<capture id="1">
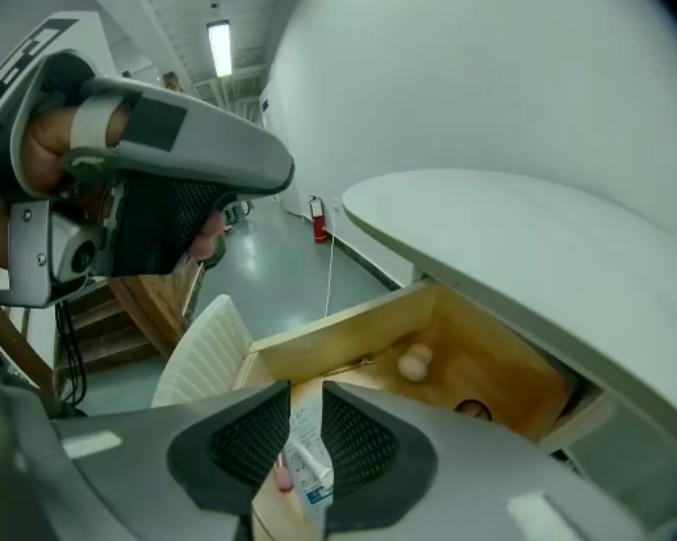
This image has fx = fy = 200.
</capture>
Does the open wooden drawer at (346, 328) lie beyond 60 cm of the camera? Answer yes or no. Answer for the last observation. no
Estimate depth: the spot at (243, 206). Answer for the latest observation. 343.5 cm
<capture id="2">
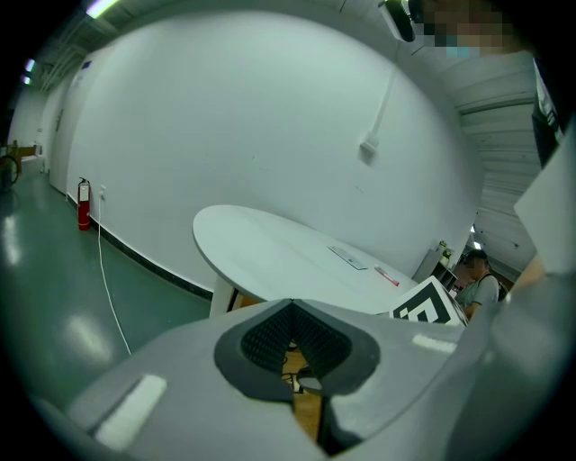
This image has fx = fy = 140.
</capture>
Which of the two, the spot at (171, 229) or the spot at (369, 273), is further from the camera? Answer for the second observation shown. the spot at (171, 229)
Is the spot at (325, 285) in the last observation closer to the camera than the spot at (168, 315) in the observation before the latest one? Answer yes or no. yes
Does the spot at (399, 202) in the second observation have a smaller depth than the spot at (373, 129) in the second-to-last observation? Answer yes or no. yes
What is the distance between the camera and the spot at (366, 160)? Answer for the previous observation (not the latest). 107.4 cm
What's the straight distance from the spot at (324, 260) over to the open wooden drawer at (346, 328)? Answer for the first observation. 146.5 cm
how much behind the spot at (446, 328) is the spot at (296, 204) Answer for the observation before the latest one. 250.8 cm
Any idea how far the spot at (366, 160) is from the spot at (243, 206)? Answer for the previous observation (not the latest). 311.4 cm
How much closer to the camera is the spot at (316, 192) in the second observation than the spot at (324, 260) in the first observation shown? 101.7 cm
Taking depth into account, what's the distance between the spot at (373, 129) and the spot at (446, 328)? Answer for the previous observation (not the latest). 101.1 cm
